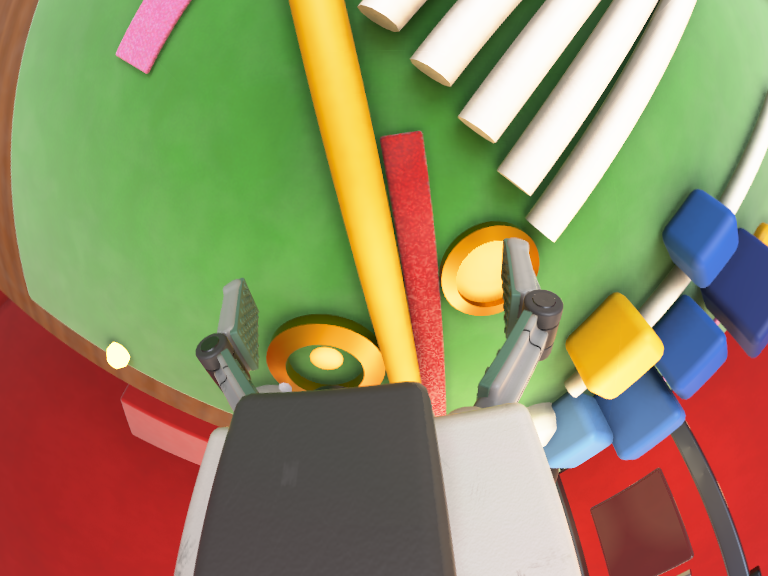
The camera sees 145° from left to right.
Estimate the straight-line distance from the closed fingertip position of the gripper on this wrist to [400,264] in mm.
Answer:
55

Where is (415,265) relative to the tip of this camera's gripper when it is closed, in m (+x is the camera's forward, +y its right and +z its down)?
(0.047, 0.027, -0.009)

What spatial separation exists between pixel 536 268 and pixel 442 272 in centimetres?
7.3

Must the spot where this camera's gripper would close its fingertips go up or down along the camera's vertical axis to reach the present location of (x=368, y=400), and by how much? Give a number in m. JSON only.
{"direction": "down", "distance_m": 0.022}

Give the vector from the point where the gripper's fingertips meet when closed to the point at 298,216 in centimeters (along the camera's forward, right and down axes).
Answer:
(2.8, -4.9, -4.0)

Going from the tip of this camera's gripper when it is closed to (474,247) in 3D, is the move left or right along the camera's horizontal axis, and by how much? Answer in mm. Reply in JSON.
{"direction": "right", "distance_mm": 66}

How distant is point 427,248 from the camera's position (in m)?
0.198

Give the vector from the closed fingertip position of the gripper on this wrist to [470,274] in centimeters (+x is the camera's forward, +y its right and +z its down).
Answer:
(5.3, 6.8, -0.3)

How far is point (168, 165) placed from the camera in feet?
0.514

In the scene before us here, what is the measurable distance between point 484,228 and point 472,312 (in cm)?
6.9

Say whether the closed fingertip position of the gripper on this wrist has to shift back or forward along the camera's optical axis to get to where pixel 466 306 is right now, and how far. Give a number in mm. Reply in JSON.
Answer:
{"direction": "forward", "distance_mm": 63}

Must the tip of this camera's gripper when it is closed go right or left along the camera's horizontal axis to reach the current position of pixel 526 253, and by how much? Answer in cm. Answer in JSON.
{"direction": "right", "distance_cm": 7.4}

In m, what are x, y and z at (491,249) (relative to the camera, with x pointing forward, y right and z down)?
(0.200, 0.075, -0.027)

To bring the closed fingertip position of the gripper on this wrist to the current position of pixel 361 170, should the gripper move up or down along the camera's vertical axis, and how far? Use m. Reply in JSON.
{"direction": "up", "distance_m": 0.053}

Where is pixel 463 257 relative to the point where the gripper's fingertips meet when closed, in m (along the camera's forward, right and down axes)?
(0.038, 0.059, -0.014)

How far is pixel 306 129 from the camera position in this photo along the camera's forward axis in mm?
155

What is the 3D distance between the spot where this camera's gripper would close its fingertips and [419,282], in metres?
0.064

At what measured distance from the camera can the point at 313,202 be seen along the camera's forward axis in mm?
181

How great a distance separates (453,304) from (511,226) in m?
0.071

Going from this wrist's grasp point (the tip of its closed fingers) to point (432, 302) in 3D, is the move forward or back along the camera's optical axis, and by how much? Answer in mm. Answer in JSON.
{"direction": "forward", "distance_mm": 66}
